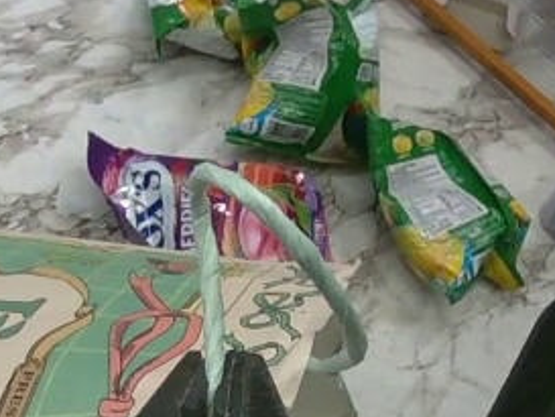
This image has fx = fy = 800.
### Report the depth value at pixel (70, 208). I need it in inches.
~19.8 in.

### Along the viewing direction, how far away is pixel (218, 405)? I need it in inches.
~4.4 in.

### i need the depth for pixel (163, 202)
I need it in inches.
~19.4 in.

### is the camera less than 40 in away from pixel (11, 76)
Yes.

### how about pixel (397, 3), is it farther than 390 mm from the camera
Yes.

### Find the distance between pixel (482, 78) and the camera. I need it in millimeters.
~706 mm.

